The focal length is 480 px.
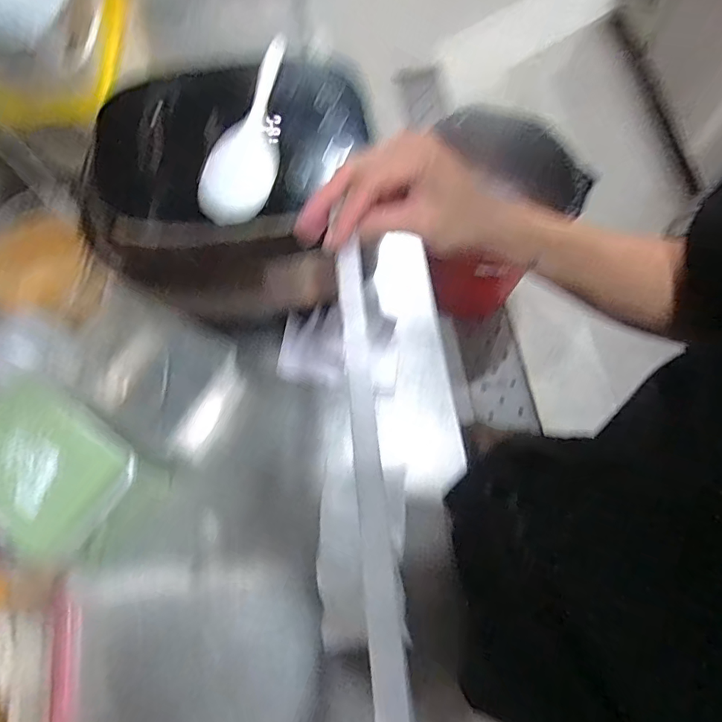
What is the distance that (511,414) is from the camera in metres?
1.493

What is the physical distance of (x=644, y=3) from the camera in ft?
6.933

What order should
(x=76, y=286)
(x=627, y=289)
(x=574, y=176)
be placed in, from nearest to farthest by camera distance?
1. (x=627, y=289)
2. (x=76, y=286)
3. (x=574, y=176)

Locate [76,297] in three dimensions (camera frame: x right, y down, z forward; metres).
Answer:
(-0.411, -0.092, 0.693)

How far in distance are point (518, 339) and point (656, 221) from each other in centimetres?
67.9

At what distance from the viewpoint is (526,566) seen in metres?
0.567

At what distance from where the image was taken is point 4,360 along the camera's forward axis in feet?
2.037

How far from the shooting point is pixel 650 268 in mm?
387

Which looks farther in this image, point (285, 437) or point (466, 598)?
point (285, 437)

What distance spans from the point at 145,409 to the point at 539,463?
519 millimetres

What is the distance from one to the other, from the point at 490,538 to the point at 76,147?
0.855 m

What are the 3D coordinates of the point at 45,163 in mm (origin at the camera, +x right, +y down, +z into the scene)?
(-503, -314, 765)

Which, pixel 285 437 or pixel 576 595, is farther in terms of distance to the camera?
pixel 285 437

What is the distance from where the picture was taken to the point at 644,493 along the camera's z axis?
1.736 ft

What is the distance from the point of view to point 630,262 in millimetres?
382

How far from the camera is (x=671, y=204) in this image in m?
1.620

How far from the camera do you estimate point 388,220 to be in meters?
0.345

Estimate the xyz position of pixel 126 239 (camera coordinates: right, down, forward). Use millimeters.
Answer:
(-243, -126, 497)

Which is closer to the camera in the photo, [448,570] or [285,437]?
[448,570]

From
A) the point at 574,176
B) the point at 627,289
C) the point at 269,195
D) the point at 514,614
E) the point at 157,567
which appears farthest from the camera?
the point at 574,176

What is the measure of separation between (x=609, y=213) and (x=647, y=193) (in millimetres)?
124

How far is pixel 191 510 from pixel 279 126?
19.21 inches

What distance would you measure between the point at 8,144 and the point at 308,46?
4.530 ft
